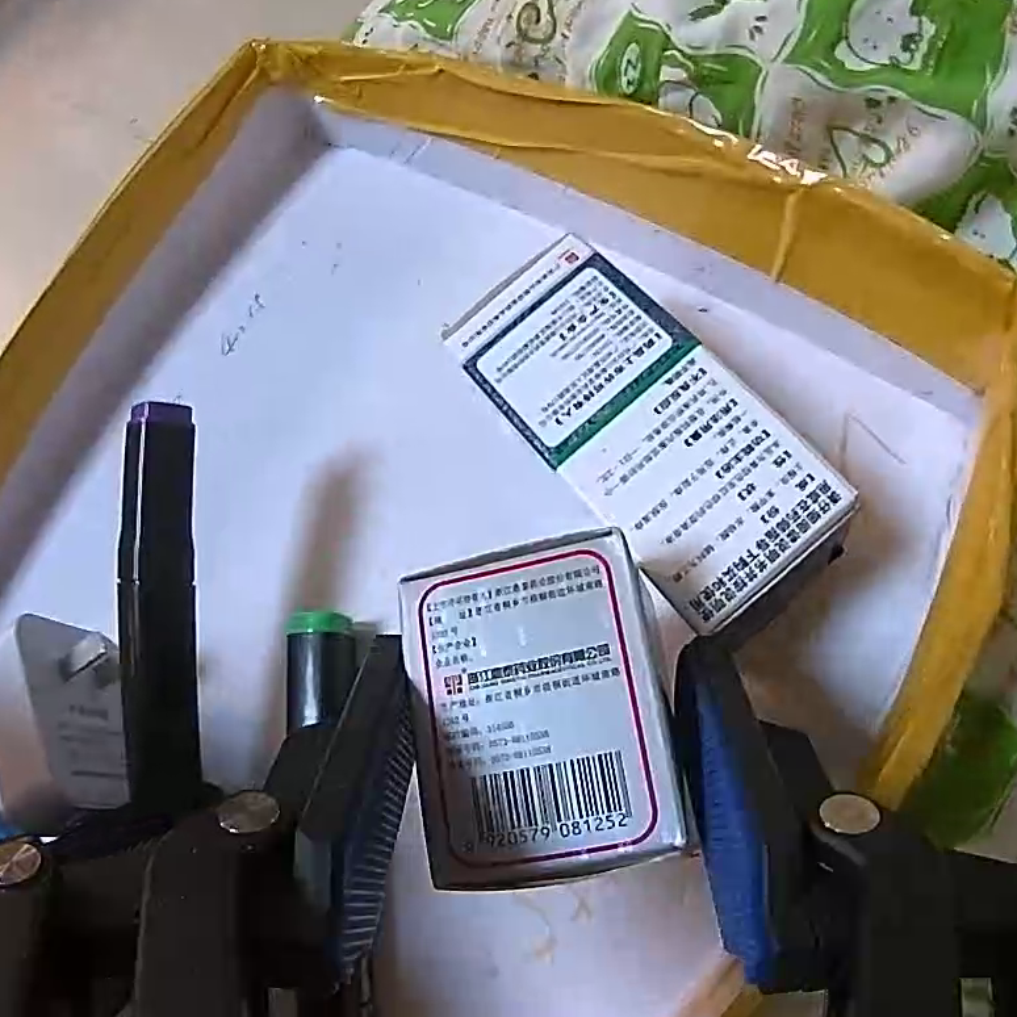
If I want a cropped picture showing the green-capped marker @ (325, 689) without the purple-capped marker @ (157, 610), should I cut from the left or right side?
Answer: left
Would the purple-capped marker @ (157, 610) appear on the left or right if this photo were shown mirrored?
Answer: right
